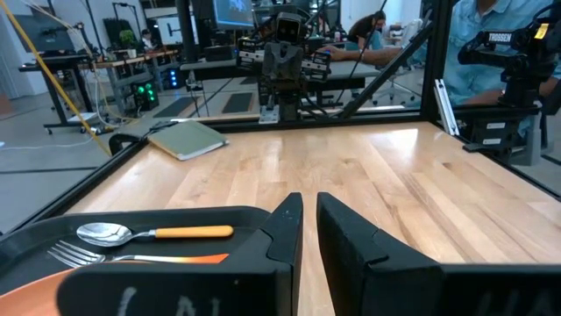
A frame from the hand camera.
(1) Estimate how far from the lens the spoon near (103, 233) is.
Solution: Approximately 14.1 in
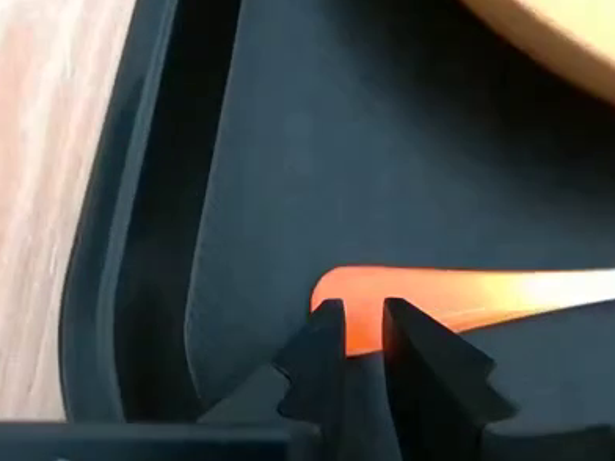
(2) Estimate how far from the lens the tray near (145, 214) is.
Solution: Approximately 4.3 in
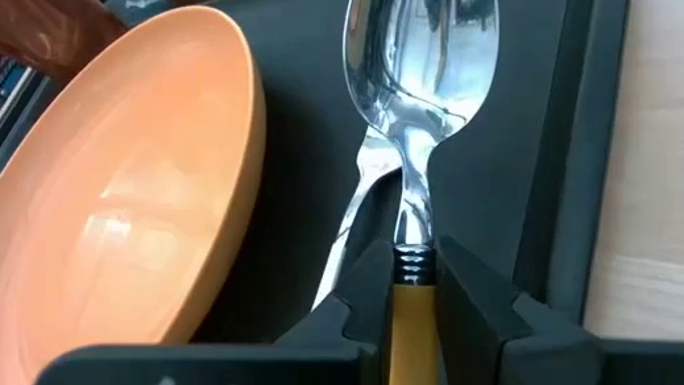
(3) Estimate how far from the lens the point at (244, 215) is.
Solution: Approximately 6.3 in
